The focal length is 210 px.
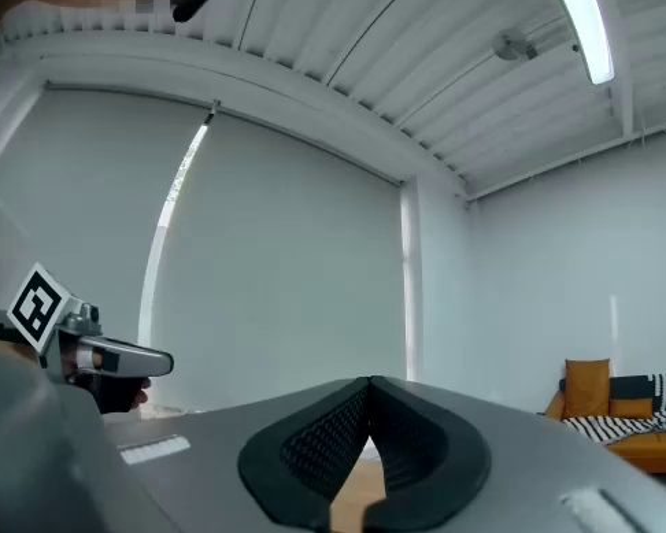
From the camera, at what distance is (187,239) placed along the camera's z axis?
42.81 inches

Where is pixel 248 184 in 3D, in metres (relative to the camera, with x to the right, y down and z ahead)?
(-0.565, -0.538, 1.310)

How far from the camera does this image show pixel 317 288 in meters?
1.363

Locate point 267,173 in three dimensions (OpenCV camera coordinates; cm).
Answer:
(-46.5, -64.4, 138.3)

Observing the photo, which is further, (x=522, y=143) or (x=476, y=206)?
(x=476, y=206)

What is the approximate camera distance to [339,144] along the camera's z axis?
1.651 metres

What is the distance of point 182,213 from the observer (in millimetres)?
1099

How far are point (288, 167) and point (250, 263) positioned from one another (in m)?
0.759

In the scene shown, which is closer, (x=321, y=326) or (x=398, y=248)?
(x=321, y=326)

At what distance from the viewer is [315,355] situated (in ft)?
4.126

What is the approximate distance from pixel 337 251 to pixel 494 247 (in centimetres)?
181.6

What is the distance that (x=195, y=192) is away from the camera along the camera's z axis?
1.149 meters

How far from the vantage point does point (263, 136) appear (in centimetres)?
142.4

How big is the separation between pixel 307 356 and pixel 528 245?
232.3 cm

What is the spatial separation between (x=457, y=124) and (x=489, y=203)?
1.092 meters

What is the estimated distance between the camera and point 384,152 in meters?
1.706

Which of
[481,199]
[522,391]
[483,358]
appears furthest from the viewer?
[481,199]

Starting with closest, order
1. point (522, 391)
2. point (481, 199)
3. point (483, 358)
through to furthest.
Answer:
1. point (522, 391)
2. point (483, 358)
3. point (481, 199)

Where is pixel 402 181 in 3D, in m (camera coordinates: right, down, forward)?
(0.697, -0.898, 1.987)

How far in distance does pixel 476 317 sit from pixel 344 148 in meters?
2.143

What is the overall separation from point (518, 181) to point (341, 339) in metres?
2.567

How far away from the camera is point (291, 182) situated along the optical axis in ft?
4.745

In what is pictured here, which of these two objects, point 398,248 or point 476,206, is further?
point 476,206
